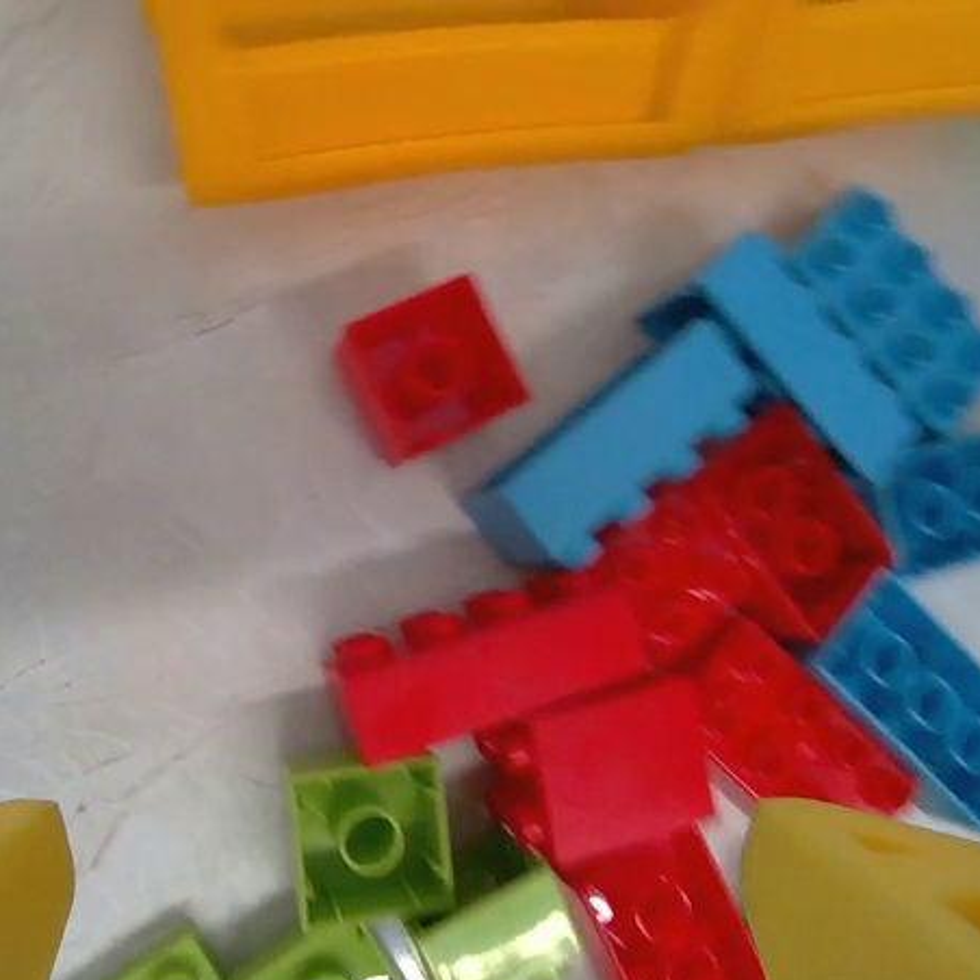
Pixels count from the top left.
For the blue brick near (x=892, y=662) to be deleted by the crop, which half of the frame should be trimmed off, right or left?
right

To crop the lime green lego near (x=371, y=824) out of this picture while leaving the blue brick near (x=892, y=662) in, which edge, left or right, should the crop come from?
left

